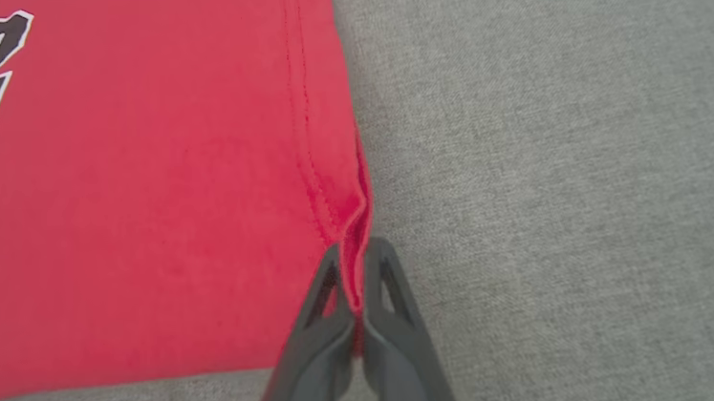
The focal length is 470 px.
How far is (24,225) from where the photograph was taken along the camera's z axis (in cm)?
16.2

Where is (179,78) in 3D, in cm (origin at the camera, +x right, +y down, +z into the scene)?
(-6.5, -4.4, 17.2)

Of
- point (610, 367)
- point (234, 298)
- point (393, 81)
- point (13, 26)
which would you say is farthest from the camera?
point (13, 26)

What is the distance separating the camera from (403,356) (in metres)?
0.072

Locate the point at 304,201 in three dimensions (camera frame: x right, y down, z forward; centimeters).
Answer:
(-1.6, 0.0, 14.2)

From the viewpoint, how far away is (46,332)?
0.146 metres

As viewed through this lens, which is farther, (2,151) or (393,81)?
(2,151)

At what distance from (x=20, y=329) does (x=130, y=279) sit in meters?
0.041

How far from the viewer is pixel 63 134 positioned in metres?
0.175

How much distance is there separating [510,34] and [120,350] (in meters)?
0.157

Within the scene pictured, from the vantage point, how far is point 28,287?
0.153m

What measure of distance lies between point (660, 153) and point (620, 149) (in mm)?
10

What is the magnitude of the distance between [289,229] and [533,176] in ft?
0.237

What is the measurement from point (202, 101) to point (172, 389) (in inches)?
3.73

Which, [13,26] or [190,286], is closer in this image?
[190,286]

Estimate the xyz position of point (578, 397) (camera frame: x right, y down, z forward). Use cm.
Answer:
(5.4, 4.8, 11.4)

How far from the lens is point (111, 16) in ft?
0.640

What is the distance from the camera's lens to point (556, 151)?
13.6 cm

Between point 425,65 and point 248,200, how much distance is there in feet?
0.238

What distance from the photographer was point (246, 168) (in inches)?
5.95

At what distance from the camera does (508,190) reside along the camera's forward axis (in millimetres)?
135

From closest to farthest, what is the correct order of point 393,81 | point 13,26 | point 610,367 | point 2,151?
point 610,367
point 393,81
point 2,151
point 13,26

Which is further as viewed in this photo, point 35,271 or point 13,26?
point 13,26
